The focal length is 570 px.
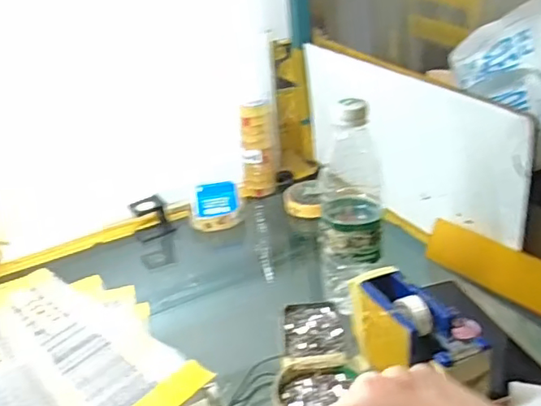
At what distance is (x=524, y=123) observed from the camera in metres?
0.557

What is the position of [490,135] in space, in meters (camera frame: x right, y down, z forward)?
(0.226, -0.070, 0.598)

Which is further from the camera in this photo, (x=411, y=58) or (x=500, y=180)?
(x=411, y=58)

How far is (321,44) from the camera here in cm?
85.7

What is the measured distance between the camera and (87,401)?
52.1cm

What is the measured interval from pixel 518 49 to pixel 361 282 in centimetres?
32.5

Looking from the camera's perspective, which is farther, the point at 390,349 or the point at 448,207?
the point at 448,207

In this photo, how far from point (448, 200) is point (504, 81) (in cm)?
14.9

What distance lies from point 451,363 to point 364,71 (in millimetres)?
445

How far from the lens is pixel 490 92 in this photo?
0.662 m

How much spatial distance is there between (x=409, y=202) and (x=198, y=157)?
403 mm

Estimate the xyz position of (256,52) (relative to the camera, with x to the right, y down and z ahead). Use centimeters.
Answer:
(-2.4, -24.9, 94.1)

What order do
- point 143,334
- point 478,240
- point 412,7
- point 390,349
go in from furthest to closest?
point 412,7 > point 478,240 > point 143,334 > point 390,349

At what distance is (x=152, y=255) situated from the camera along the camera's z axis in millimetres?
840

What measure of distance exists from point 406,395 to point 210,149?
799mm

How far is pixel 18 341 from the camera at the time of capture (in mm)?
607

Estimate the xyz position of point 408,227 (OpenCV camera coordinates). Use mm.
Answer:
(180, 32, 748)

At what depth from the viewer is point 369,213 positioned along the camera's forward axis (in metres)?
0.609

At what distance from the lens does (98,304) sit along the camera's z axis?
65.0 cm

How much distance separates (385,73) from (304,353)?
371 millimetres

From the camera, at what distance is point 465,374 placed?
1.403 feet

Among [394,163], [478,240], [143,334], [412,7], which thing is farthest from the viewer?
[412,7]
